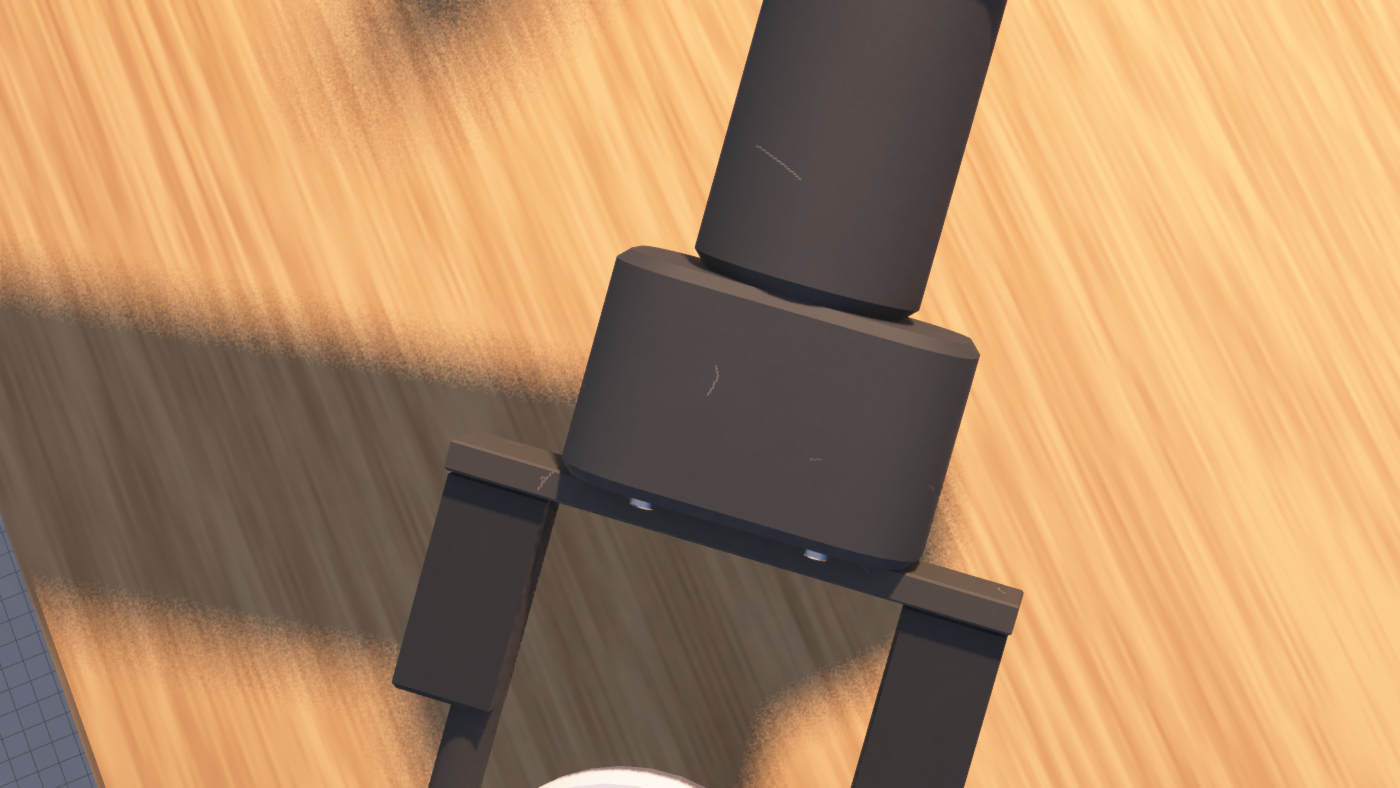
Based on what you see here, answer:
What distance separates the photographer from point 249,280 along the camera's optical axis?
0.812 metres

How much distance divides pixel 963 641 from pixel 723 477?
5.6 centimetres

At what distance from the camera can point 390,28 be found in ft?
2.729

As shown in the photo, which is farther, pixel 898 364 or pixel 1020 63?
pixel 1020 63

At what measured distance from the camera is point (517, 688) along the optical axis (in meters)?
0.777

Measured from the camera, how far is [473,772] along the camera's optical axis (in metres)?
0.664

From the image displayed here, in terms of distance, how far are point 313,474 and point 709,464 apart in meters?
0.184

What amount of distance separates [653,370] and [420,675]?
7.7 centimetres

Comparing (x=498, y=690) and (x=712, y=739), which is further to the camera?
(x=712, y=739)

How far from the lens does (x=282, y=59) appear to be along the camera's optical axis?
0.831 meters

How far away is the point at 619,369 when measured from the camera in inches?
25.16

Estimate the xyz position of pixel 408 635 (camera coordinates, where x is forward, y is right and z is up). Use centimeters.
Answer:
(65.9, -5.6, -4.6)

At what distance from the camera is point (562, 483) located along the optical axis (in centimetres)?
65.0

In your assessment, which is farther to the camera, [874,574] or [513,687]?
[513,687]

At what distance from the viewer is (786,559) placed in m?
0.646

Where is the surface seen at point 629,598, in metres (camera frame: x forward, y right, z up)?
(0.782, -0.016, -0.047)

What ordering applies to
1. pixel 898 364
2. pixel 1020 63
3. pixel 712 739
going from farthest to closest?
pixel 1020 63
pixel 712 739
pixel 898 364

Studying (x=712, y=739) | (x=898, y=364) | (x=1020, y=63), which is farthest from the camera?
(x=1020, y=63)

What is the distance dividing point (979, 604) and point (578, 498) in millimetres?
78

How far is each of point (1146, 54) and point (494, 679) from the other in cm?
25.6

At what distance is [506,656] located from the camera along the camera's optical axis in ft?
2.165

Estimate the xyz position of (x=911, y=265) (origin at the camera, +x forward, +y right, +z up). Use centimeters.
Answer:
(63.9, 3.9, 2.4)

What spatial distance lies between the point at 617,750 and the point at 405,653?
0.398 ft
